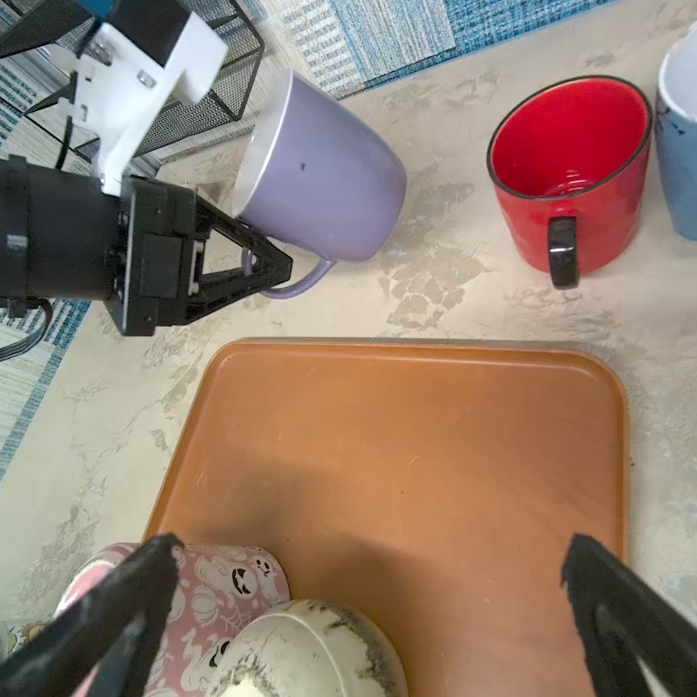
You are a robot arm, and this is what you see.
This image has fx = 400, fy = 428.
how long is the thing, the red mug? About 111 mm, I think.
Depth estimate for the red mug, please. 278 mm from the camera.
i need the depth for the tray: Estimated at 282 mm.
